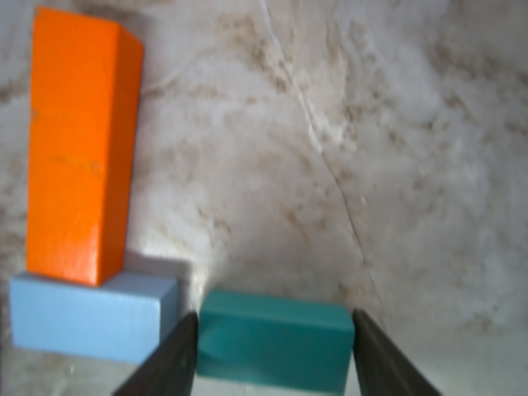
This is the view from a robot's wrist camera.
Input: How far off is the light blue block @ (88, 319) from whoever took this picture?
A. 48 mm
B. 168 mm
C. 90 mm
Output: C
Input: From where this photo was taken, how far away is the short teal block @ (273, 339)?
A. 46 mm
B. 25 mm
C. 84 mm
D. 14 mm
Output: C
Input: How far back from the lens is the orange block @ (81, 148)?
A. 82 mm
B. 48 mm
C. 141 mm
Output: A
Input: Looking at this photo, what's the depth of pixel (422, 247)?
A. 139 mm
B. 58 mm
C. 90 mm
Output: C
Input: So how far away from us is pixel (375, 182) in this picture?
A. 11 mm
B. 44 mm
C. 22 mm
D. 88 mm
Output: D
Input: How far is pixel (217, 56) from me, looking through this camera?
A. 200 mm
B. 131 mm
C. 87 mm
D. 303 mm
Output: C
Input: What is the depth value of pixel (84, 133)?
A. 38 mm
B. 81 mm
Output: B
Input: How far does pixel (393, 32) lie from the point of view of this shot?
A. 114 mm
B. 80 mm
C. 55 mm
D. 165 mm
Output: B
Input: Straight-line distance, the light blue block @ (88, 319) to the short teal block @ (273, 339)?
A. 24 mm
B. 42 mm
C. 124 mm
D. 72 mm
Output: D
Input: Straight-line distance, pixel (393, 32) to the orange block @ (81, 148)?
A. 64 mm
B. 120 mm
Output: B
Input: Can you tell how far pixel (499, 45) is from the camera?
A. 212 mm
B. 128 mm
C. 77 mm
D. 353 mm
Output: C
